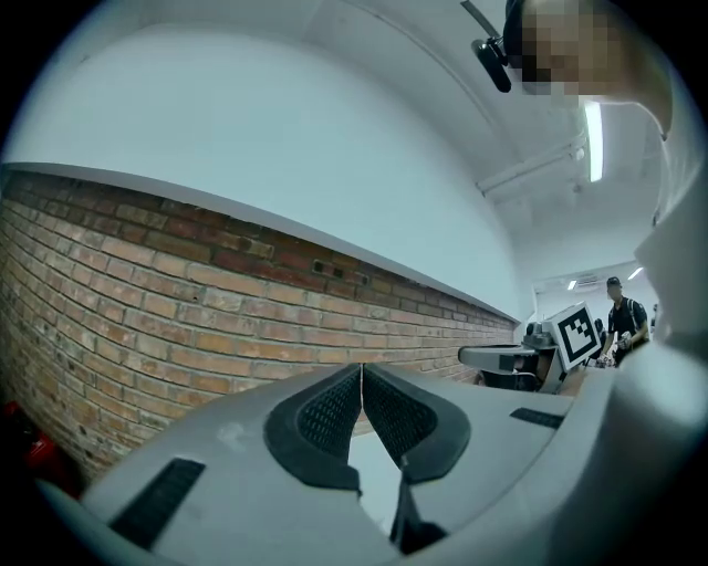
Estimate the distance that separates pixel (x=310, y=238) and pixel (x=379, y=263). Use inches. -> 10.2 inches.
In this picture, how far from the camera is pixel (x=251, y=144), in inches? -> 13.6 inches.
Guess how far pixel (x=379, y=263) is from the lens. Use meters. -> 0.594 meters.
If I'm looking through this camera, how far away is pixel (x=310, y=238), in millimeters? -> 476 millimeters.
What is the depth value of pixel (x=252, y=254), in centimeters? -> 44.9 centimeters.
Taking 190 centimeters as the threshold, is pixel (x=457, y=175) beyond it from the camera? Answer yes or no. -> No.
